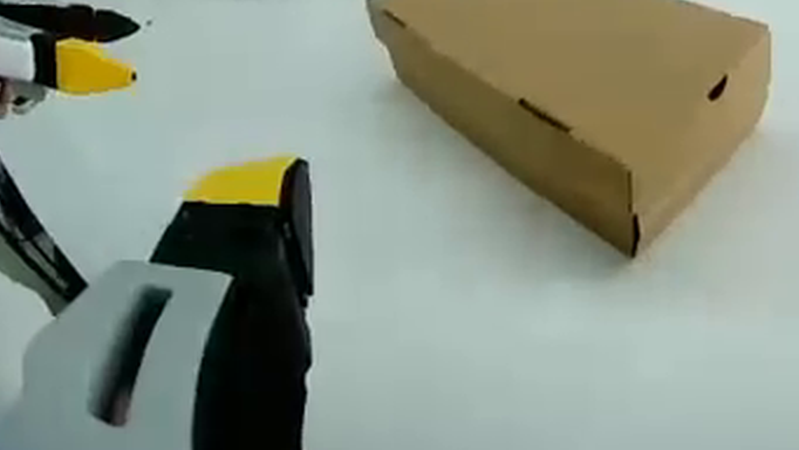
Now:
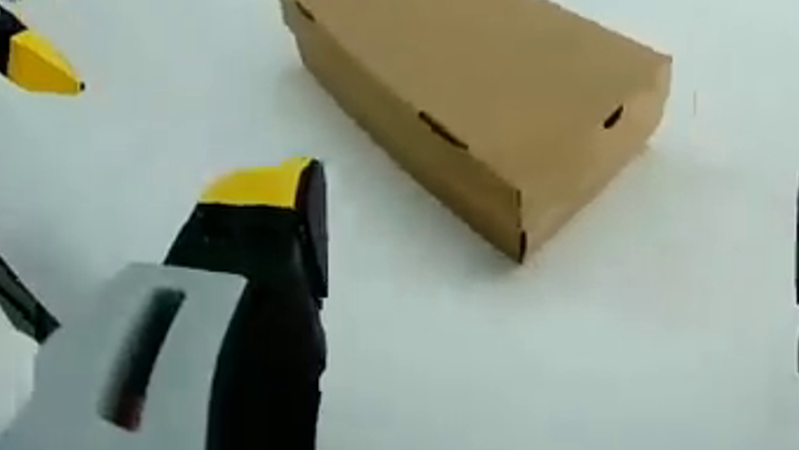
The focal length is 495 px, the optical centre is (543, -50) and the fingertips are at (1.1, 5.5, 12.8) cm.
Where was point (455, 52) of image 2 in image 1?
[550, 41]
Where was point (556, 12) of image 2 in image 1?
out of view
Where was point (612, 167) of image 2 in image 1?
[723, 152]
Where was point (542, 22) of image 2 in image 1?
[633, 4]
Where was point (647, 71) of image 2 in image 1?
[747, 40]
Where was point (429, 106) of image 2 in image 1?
[528, 93]
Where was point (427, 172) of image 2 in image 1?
[530, 169]
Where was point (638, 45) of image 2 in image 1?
[733, 17]
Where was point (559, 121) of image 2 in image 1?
[662, 97]
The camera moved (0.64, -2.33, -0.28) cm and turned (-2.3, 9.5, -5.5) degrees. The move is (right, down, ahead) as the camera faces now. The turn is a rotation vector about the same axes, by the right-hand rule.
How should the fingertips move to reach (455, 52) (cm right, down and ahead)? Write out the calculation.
In image 1: (550, 41)
Lens distortion: small
Corrected for the turn = (550, 41) rotated by (2.3, -9.5, 5.5) degrees = (460, 18)
Disparity in y = 18 - 52 = -34 px
Pixels from centre = 18 - (-50) = 68 px
Depth = (focal length · move down - pixels from centre · move ahead) / disparity = (495 · (-2.33) - 68 · (-0.28)) / (-34) = (-1153.35 - (-19.04)) / (-34) = -1134.31 / (-34) = 33.4 cm
Right of the camera ≈ -6.1 cm
Down from the camera ≈ 7.0 cm
From the fingertips = (right, down, depth) - fingertips = (-6.1, 7.0, 33.4) - (1.1, 5.5, 12.8) = (-7.2, 1.5, 20.6) cm
Would closing now pinch that exact spot? no
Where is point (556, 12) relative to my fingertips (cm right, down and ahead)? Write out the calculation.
In image 1: out of view, so can't triangulate
Depth ≈ 38.1 cm
Right of the camera = (x - centre x) · depth / focal length = (556 - 543) · 38.1 / 495 = 1.0 cm
Down from the camera = (y - centre y) · depth / focal length = (12 - (-50)) · 38.1 / 495 = 4.8 cm
From the fingertips = (right, down, depth) - fingertips = (1.0, 4.8, 38.1) - (1.1, 5.5, 12.8) = (-0.1, -0.7, 25.3) cm
Would closing now pinch that exact spot? no
